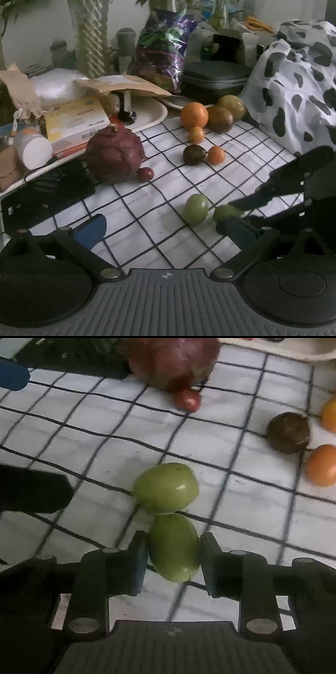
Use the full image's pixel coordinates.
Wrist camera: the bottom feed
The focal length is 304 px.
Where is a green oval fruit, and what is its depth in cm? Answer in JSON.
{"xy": [174, 547], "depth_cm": 13.8}
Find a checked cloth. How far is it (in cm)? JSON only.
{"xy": [299, 529], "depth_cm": 17.4}
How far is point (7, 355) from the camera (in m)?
0.310
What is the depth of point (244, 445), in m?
0.215
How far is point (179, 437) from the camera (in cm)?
22.3
